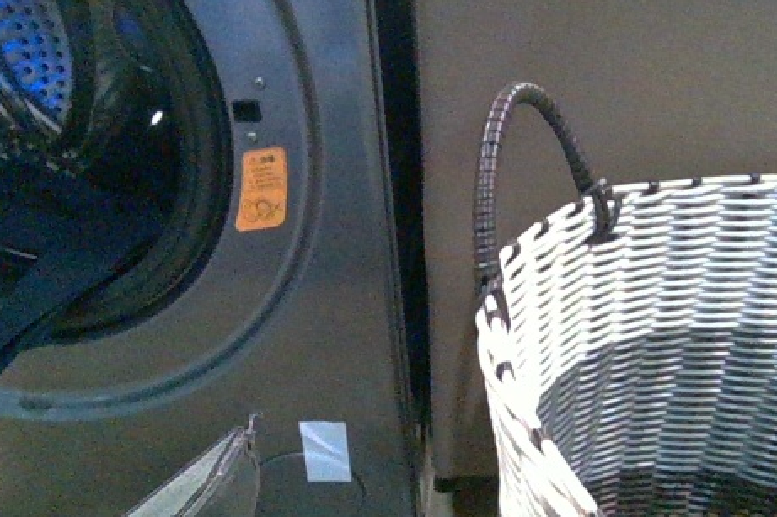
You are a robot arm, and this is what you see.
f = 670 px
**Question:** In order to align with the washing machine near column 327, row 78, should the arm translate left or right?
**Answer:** Left

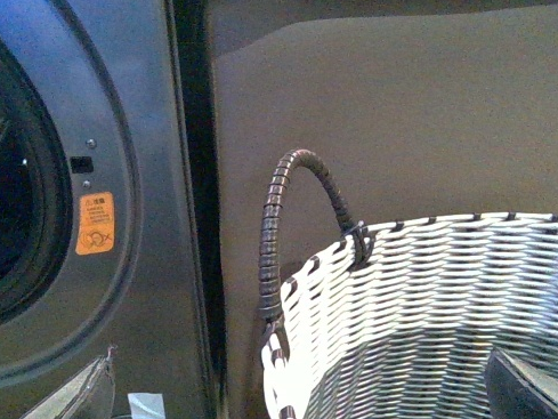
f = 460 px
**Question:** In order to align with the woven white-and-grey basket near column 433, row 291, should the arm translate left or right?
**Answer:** Right

